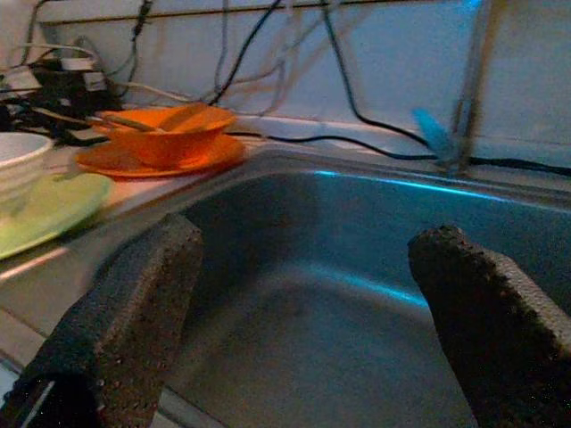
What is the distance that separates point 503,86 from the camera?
40.5 centimetres

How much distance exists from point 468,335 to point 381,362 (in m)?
0.340

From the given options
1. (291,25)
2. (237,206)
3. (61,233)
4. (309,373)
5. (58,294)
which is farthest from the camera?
(291,25)

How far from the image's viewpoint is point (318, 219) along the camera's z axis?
0.470 meters

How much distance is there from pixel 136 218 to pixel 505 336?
1.068ft

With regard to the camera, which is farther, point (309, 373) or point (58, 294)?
point (309, 373)

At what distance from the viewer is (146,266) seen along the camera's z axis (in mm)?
71

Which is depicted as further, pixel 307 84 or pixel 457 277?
pixel 307 84

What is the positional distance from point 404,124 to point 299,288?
25.9 centimetres

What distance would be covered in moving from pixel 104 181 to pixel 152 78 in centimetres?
37.3

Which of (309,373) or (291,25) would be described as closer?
(309,373)

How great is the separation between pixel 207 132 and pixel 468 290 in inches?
15.36

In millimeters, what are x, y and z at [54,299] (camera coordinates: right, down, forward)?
(-147, 56, 229)

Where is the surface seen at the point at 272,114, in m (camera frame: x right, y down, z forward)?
(-0.018, -0.155, 0.575)

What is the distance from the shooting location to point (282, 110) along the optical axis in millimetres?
562

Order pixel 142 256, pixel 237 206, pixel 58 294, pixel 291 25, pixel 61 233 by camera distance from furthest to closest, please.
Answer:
1. pixel 291 25
2. pixel 237 206
3. pixel 61 233
4. pixel 58 294
5. pixel 142 256

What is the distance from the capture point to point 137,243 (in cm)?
8.0

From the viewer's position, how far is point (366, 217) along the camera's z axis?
17.51 inches

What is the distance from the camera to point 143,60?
67.0 centimetres

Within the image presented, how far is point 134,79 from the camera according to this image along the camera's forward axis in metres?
0.704

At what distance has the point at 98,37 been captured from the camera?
28.22 inches

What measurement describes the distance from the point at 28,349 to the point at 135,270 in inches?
6.83

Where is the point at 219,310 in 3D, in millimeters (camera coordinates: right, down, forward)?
(-78, 119, 429)
